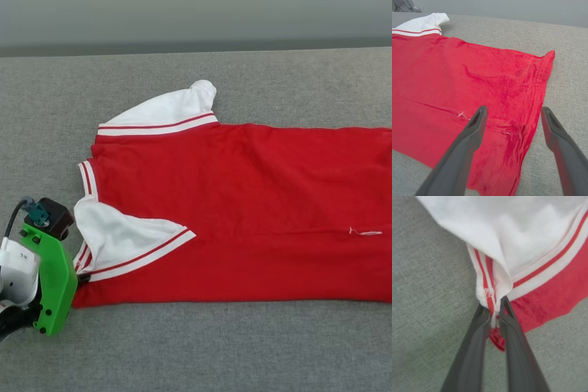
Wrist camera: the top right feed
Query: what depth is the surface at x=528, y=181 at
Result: 0.162 m
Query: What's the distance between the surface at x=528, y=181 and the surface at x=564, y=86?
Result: 0.153 m
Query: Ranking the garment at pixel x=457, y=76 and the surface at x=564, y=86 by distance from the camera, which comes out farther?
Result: The garment at pixel x=457, y=76
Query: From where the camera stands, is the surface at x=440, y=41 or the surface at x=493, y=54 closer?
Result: The surface at x=493, y=54
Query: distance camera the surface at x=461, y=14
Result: 0.649 m
